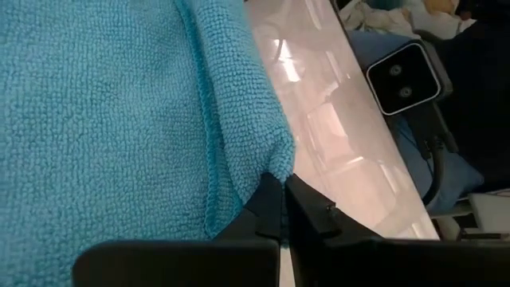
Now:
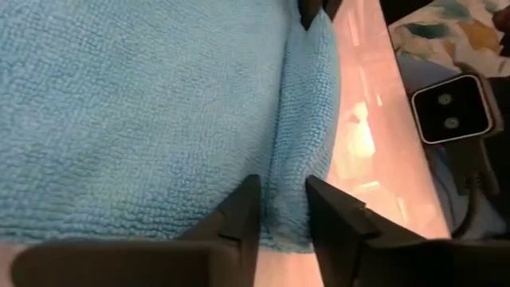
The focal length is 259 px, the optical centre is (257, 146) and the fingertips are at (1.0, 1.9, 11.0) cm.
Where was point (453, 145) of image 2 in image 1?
[411, 112]
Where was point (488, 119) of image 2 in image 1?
[437, 84]
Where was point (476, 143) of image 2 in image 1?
[432, 107]
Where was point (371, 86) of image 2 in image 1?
[329, 67]
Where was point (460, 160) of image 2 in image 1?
[420, 126]
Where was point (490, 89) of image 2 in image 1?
[435, 55]
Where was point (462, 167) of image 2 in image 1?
[422, 132]
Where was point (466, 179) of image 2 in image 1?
[427, 143]
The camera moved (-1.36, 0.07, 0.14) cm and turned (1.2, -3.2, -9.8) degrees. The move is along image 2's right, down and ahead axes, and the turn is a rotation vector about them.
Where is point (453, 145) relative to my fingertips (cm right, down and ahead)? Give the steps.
In image 1: (411, 112)
Lens distortion: small
Corrected for the turn = (411, 112) rotated by (-1.2, 3.2, 9.8) degrees = (434, 145)
Shift in x = 434 - 453 = -19 px
Pixels from centre = 434 - 257 = 177 px
Depth = (focal length × move right - pixels from centre × move ahead) / shift = (259 × (-1.36) - 177 × 0.14) / (-19) = (-352.24 - 24.78) / (-19) = -377.02 / (-19) = 19.8 cm
Right of the camera ≈ 15.3 cm
Down from the camera ≈ -0.1 cm
From the fingertips = (right, down, depth) - fingertips = (15.3, -0.1, 19.8) - (1.0, 1.9, 11.0) = (14.3, -2.0, 8.8) cm
Between the fingers? no
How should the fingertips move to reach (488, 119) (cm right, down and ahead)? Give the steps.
In image 1: (437, 84)
Lens distortion: small
Corrected for the turn = (437, 84) rotated by (-1.2, 3.2, 9.8) degrees = (467, 121)
Shift in x = 467 - 488 = -21 px
Pixels from centre = 467 - 257 = 210 px
Depth = (focal length × move right - pixels from centre × move ahead) / shift = (259 × (-1.36) - 210 × 0.14) / (-21) = (-352.24 - 29.4) / (-21) = -381.64 / (-21) = 18.2 cm
Right of the camera ≈ 16.5 cm
Down from the camera ≈ -1.9 cm
From the fingertips = (right, down, depth) - fingertips = (16.5, -1.9, 18.2) - (1.0, 1.9, 11.0) = (15.5, -3.8, 7.2) cm
Between the fingers? no
